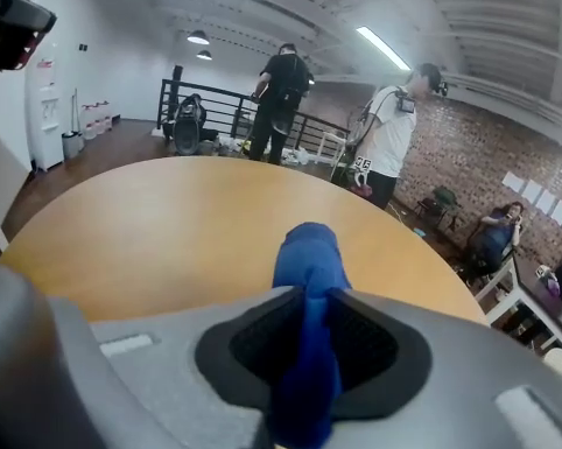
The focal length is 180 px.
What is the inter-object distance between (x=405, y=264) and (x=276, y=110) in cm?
183.3

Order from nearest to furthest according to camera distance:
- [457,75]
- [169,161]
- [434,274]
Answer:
[434,274] → [169,161] → [457,75]

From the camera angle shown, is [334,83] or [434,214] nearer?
[434,214]

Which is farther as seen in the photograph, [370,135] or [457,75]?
[457,75]

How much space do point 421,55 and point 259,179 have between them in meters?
3.753

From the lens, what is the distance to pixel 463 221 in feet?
5.857

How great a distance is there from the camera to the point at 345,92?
376.1 cm

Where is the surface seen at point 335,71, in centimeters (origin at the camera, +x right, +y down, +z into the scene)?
(143.0, -455.5, 390.4)

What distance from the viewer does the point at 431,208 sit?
1987 millimetres

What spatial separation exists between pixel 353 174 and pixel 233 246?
92.7 cm

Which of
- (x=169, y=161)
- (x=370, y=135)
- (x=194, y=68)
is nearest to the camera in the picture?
(x=169, y=161)

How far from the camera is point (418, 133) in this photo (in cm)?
232.3

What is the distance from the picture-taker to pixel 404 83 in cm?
228.8

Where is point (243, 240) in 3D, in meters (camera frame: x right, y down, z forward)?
(-0.066, 0.029, 0.310)

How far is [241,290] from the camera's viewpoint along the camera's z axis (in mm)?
233

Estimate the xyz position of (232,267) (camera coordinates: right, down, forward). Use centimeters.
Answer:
(-7.2, 6.4, 26.1)

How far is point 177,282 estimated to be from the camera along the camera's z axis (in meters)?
0.219

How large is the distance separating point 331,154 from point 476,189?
317.5 cm

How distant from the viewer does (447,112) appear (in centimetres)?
175.7

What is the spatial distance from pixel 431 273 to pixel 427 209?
2.609 m

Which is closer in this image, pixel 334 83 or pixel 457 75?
pixel 457 75

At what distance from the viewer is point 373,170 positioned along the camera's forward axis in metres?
0.967

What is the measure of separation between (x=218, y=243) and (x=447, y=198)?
3.160 m
